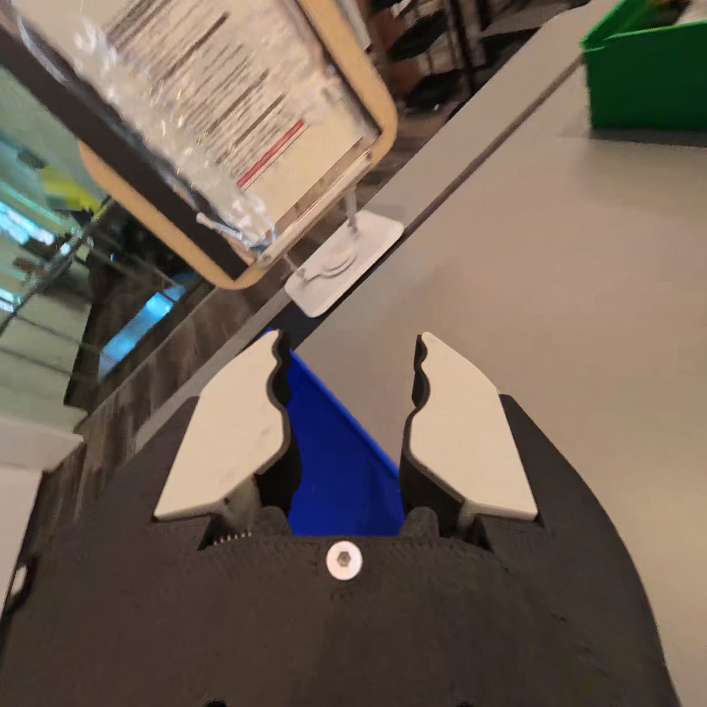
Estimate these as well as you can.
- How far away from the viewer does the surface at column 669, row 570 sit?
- 190mm
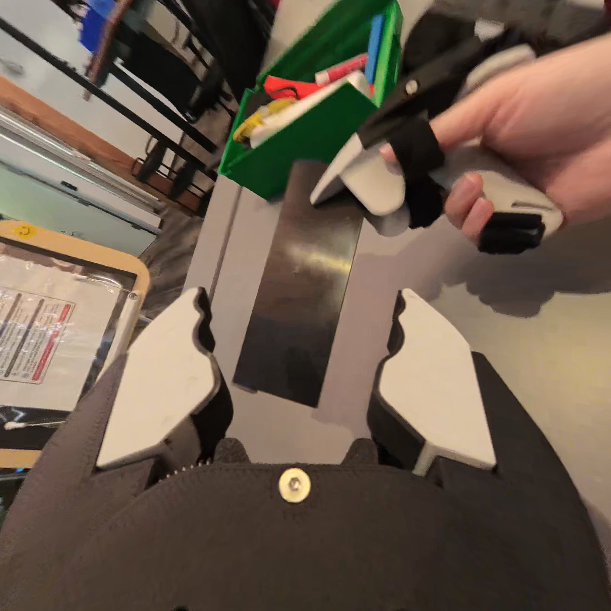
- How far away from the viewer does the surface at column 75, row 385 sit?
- 396mm
